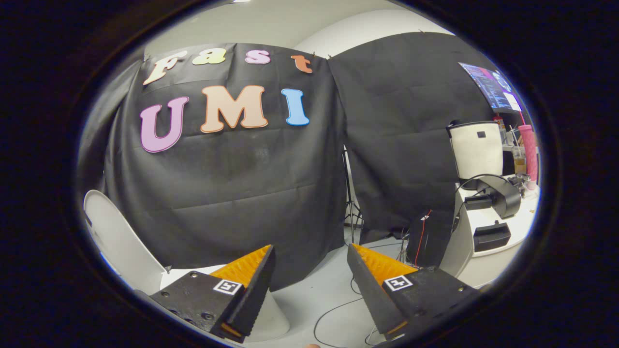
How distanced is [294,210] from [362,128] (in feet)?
2.04

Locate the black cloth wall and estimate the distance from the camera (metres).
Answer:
(232,193), 0.595 metres

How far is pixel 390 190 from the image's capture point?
2.428 feet

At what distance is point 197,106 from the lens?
52.1 cm

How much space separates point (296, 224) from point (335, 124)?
0.70 meters

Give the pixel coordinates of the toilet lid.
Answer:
[121, 242]

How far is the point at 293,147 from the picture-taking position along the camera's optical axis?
2.545 feet

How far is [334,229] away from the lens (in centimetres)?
86.7

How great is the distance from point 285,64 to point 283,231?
120.3cm

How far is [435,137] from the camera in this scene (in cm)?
51.2

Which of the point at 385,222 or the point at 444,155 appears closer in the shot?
the point at 444,155

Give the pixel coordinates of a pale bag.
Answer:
(476, 150)

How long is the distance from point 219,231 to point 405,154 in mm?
938

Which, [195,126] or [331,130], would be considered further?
[331,130]

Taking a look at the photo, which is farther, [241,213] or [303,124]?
[303,124]

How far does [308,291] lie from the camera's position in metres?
0.48

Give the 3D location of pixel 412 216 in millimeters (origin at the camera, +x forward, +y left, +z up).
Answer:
(662, -510, -234)

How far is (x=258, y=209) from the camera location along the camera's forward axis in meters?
0.64

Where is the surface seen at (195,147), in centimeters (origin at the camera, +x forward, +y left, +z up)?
(52.5, 52.4, 15.0)

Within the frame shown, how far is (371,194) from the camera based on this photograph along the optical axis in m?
0.82
